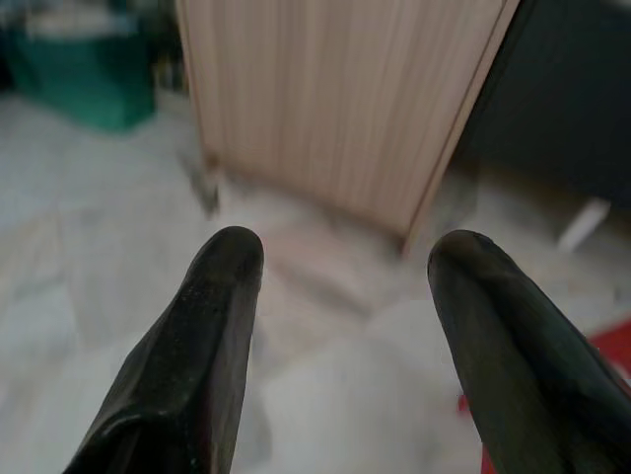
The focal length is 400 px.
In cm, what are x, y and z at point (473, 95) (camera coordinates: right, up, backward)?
(25.4, 22.7, -63.9)

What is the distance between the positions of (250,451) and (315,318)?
0.28m

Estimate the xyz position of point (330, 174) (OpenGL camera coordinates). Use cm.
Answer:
(3.2, 13.8, -88.9)

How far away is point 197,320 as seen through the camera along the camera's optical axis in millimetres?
63

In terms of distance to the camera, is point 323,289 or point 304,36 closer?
point 304,36

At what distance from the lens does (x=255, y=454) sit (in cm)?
66.9

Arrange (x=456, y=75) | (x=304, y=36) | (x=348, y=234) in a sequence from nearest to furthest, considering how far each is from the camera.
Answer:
(x=456, y=75)
(x=304, y=36)
(x=348, y=234)

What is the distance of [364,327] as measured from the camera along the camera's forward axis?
2.765ft

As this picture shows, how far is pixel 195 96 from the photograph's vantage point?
0.90 metres

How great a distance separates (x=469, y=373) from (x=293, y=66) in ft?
2.46

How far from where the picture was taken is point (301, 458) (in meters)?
0.67

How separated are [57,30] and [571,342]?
129.0 cm

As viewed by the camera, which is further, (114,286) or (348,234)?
(348,234)

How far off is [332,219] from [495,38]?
553mm

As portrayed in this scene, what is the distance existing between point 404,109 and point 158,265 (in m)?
0.61

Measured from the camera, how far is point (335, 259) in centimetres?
94.2

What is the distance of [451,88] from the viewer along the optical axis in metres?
0.65

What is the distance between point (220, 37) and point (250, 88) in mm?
109

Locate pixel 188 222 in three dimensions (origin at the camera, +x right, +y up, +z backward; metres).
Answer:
(-0.307, 0.034, -0.966)

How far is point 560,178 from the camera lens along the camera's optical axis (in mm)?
852

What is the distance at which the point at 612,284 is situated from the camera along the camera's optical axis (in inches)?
38.54

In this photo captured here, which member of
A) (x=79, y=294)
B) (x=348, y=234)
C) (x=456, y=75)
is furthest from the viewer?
(x=348, y=234)

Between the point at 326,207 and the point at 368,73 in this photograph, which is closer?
the point at 368,73
